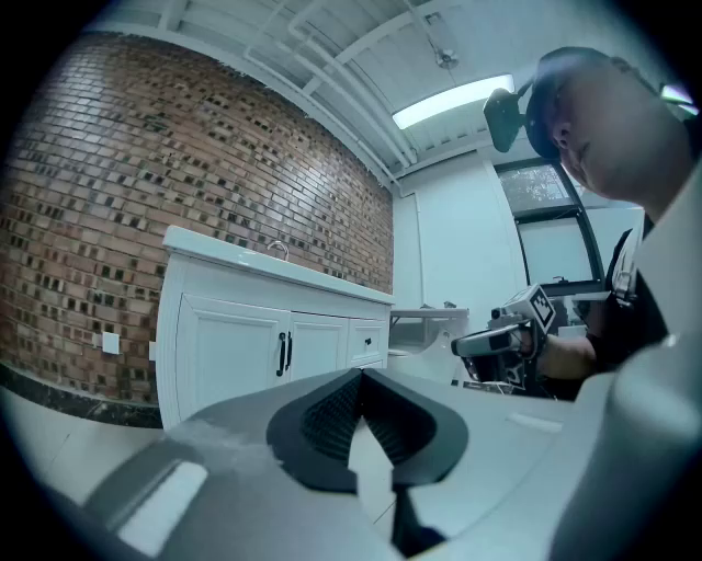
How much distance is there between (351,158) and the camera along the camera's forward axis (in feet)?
5.14

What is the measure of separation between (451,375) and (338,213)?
4.900 feet

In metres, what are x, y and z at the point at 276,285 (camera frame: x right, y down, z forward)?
(-0.229, 0.009, 0.465)

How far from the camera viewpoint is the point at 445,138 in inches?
68.87

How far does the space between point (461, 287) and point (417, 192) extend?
149.7 cm

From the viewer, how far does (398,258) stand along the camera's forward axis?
2.05 m

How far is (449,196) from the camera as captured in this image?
1.81 meters

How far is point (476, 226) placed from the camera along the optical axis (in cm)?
152.9

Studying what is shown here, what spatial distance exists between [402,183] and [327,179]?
162.5cm

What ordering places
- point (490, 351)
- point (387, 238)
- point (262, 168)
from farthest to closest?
point (387, 238), point (262, 168), point (490, 351)

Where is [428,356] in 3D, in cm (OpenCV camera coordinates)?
(50.7, 50.9, 101.9)

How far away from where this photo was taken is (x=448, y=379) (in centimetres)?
92.9

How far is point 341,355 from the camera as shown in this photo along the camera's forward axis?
645 millimetres

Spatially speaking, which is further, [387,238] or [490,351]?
[387,238]

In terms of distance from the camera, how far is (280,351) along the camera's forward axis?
453mm

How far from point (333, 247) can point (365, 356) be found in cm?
83.3

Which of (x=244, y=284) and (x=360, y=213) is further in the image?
(x=360, y=213)

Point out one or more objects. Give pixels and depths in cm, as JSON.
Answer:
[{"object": "handles", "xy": [282, 351], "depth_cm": 45.6}]
